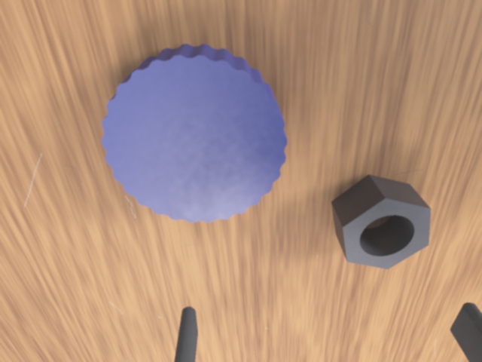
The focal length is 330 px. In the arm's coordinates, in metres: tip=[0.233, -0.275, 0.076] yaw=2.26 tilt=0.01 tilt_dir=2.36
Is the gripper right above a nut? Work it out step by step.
Nut: at (386, 235)
Spot straight below the gripper: (308, 254)
Offset right in the image ≈ 0.030 m
Offset up in the image ≈ 0.016 m
Image right, in the arm's axes = (cos(yaw), sin(yaw)) = (cos(2.26), sin(2.26)) = (-0.636, 0.772)
Image up, in the arm's axes = (-sin(yaw), cos(yaw)) = (-0.772, -0.636)
Move = offset right * image right + offset up * image up = 0.030 * (-0.636, 0.772) + 0.016 * (-0.772, -0.636) = (-0.031, 0.013) m
Target = tip + move = (0.233, -0.275) + (-0.031, 0.013) = (0.202, -0.262) m
Distance to move = sqrt((-0.031)^2 + 0.013^2) = 0.034 m
Lined up (within 0.02 m)? 0.034 >= 0.02, so no
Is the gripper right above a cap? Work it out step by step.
Cap: at (195, 134)
Spot straight below the gripper: (308, 254)
Offset right in the image ≈ -0.046 m
Offset up in the image ≈ 0.069 m
Image right, in the arm's axes = (cos(yaw), sin(yaw)) = (cos(2.26), sin(2.26)) = (-0.636, 0.772)
Image up, in the arm's axes = (-sin(yaw), cos(yaw)) = (-0.772, -0.636)
Move = offset right * image right + offset up * image up = -0.046 * (-0.636, 0.772) + 0.069 * (-0.772, -0.636) = (-0.024, -0.079) m
Target = tip + move = (0.233, -0.275) + (-0.024, -0.079) = (0.209, -0.354) m
Distance to move = sqrt((-0.024)^2 + (-0.079)^2) = 0.083 m
Lined up (within 0.02 m)? 0.083 >= 0.02, so no
